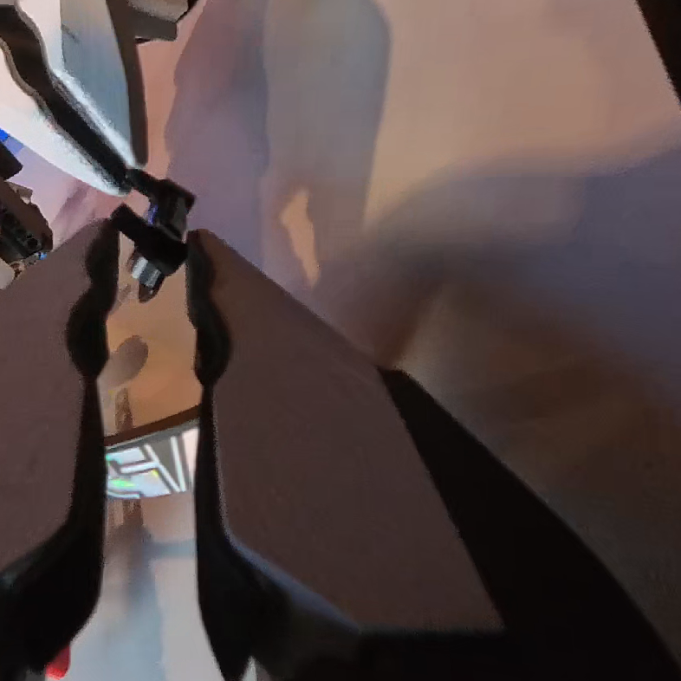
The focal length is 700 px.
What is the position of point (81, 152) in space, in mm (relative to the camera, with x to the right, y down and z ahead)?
(-54, -40, 135)

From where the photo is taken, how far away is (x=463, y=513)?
82 mm

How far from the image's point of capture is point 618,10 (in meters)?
0.161

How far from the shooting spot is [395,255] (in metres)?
0.182

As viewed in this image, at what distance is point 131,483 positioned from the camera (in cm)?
18.0

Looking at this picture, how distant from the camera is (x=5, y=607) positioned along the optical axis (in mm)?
62

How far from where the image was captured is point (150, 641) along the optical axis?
197 mm

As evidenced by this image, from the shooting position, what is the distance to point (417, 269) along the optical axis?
0.175 meters

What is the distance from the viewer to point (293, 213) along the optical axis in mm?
216

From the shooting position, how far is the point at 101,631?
0.215 m
